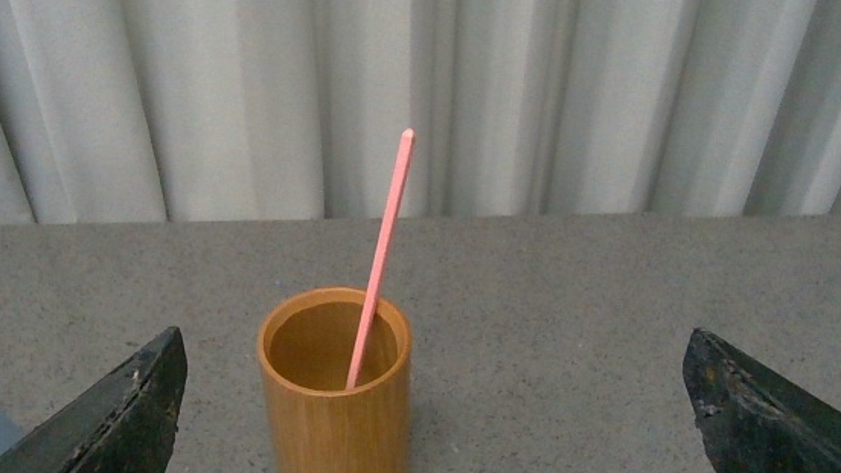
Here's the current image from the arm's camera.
> How far do the fingertips need to slide left or right to match up with the cup @ column 337, row 440?
A) left by 2.6 cm
B) right by 2.6 cm
A) left by 2.6 cm
> How much does the wrist need to advance for the fingertips to be even with the cup @ column 337, row 440?
A) 8.2 cm
B) 12.6 cm
B) 12.6 cm
